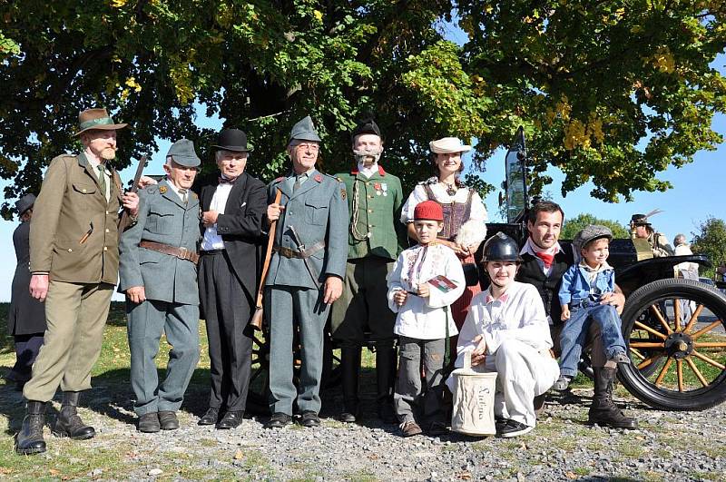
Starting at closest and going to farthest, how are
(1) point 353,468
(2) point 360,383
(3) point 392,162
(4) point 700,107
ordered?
(1) point 353,468
(2) point 360,383
(3) point 392,162
(4) point 700,107

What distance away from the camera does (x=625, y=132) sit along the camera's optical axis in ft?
44.7

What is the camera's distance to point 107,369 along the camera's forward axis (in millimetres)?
8156

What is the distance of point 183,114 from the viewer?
14422 mm

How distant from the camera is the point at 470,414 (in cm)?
426

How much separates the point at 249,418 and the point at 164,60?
21.1 feet

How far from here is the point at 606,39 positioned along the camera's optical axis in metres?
11.8

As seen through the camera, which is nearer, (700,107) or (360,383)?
(360,383)

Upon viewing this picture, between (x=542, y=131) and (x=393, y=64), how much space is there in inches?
134

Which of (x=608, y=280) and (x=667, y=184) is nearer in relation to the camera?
(x=608, y=280)

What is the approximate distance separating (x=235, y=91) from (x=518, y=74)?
5824mm

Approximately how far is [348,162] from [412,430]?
751 centimetres

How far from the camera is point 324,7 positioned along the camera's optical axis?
11.6 meters

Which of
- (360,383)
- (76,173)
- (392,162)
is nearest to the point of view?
(76,173)

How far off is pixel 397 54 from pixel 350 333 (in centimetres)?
797

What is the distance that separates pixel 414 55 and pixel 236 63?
294 cm

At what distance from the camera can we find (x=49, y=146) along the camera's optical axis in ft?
41.5

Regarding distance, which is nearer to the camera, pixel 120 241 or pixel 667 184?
pixel 120 241

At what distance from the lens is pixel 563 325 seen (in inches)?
195

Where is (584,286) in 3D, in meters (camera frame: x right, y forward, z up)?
(1.65, 4.87, -0.34)

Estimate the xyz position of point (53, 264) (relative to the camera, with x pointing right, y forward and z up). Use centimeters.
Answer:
(-209, 443, -16)

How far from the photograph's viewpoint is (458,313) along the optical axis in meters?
5.08

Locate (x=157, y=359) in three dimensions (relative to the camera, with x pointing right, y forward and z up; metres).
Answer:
(-2.85, 9.07, -1.63)
